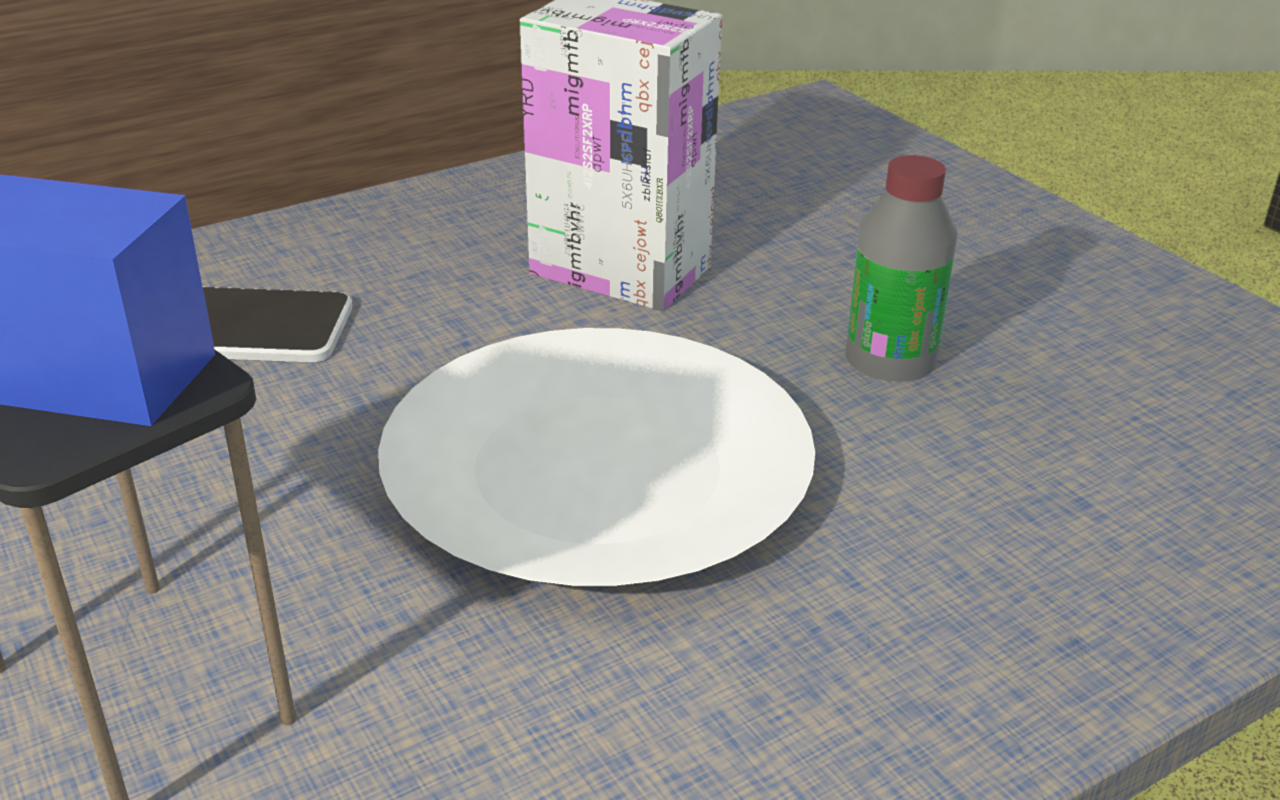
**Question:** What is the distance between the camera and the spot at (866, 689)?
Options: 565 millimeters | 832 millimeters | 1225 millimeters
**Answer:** 565 millimeters

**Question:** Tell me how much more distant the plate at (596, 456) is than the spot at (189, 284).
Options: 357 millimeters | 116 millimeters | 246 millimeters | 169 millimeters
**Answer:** 246 millimeters

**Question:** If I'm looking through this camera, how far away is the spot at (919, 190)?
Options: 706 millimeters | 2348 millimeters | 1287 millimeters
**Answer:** 706 millimeters

